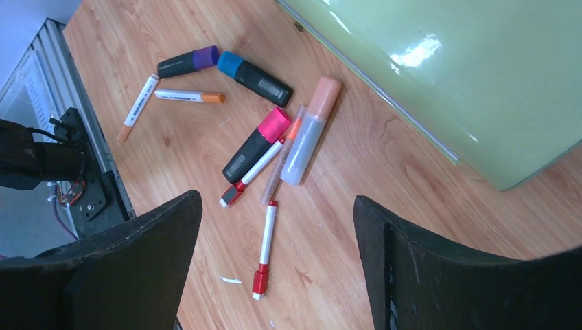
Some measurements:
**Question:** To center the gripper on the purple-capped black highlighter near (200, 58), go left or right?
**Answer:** left

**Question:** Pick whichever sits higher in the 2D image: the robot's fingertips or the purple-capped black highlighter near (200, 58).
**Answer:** the purple-capped black highlighter near (200, 58)

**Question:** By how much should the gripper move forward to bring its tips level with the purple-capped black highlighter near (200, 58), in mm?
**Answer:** 257

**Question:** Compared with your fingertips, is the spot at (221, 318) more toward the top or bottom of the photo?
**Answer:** bottom

